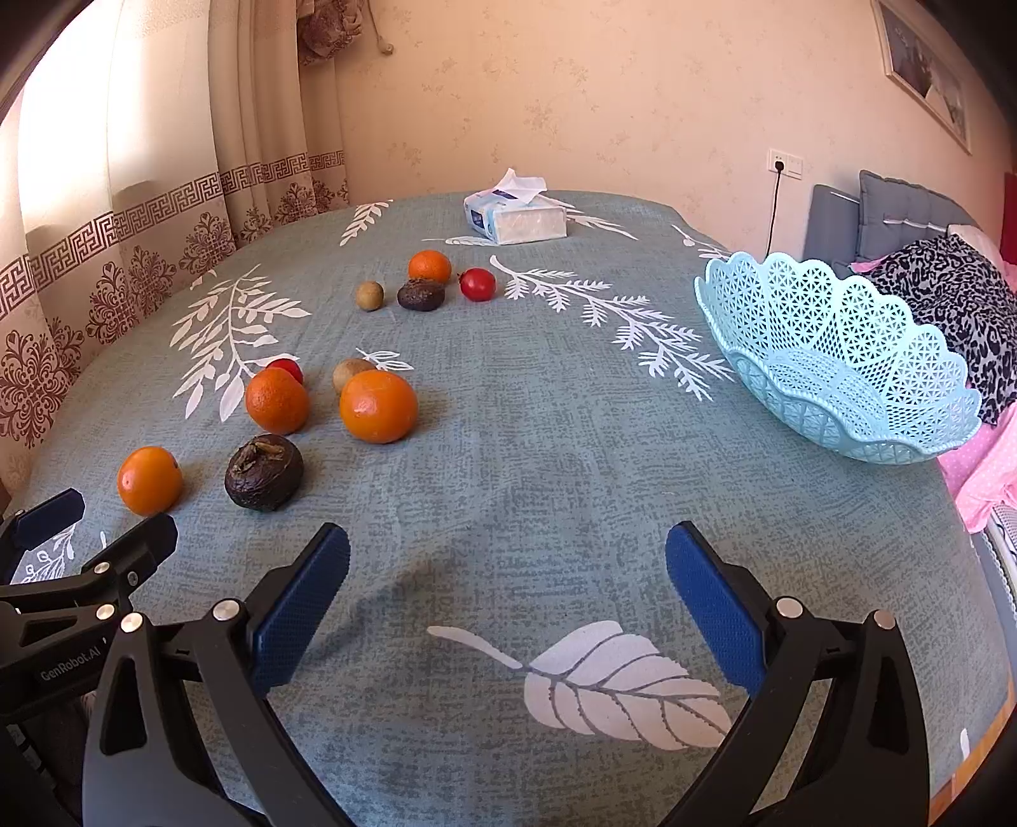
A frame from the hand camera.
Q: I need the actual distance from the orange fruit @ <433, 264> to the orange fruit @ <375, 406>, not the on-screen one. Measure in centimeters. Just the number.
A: 19.2
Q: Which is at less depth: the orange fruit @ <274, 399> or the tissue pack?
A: orange fruit
